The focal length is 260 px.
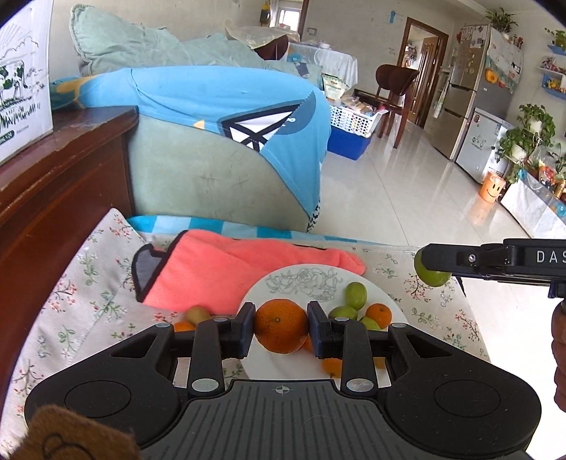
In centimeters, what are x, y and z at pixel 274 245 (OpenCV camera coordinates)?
(-1.2, 0.1, 35.5)

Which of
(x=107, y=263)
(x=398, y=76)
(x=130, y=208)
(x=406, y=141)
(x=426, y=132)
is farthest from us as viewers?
(x=426, y=132)

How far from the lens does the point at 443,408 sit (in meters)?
0.045

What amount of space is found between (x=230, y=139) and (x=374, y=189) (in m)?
1.228

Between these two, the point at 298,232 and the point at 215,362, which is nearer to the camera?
the point at 215,362

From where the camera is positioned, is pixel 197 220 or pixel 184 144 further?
pixel 197 220

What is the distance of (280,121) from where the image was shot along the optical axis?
0.331m

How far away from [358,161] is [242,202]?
1519mm

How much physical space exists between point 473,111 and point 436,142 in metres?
0.779

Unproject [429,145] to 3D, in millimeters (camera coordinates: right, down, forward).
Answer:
(1919, -1309, 2924)

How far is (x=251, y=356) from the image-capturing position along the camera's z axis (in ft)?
0.767

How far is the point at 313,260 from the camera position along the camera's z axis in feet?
1.176

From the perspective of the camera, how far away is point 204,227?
410 mm

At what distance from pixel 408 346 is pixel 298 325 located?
6.8 cm

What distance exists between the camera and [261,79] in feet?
1.003

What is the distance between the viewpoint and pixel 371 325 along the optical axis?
263mm

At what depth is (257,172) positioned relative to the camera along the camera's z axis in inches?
14.99

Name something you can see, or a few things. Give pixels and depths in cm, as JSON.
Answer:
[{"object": "brownish small fruit", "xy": [197, 313], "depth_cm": 25.5}, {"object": "table", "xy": [85, 283], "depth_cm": 24.6}, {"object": "green fruit", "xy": [356, 295], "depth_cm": 29.9}, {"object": "pink towel", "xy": [226, 269], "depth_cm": 30.4}]
